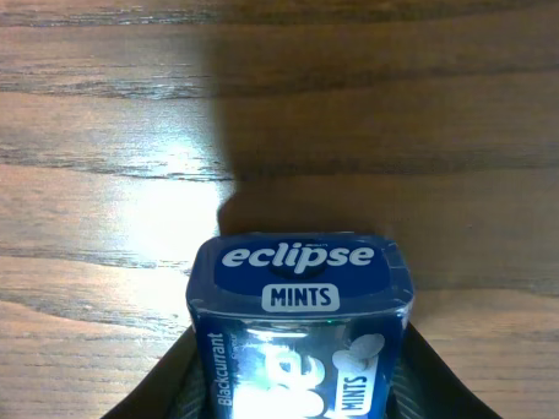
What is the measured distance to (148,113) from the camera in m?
0.073

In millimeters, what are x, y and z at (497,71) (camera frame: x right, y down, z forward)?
(36, -23, 64)

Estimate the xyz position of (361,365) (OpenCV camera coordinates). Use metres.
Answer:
(0.014, 0.027, 0.069)

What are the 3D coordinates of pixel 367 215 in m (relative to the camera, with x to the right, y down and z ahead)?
(0.018, 0.001, 0.081)

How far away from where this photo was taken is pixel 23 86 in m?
0.073

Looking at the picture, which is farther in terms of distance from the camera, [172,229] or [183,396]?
[172,229]

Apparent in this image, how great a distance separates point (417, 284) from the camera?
0.089m

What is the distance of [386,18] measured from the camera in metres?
0.062

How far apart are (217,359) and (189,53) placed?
5.3cm

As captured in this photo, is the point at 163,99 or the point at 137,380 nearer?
the point at 163,99

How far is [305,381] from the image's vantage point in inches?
2.83

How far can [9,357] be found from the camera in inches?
4.58

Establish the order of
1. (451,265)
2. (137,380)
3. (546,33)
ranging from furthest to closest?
(137,380)
(451,265)
(546,33)

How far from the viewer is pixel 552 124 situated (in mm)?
68

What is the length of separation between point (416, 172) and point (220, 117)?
3.8 cm

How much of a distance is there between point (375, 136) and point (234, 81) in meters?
0.027

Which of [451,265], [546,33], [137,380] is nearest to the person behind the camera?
[546,33]

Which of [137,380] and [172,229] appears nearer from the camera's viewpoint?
[172,229]

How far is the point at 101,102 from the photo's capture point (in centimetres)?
7.3

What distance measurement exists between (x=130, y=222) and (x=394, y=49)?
63 millimetres

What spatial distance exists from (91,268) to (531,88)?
9.8cm

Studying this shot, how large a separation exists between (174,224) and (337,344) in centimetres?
4.2

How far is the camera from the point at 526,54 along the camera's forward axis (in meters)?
0.062
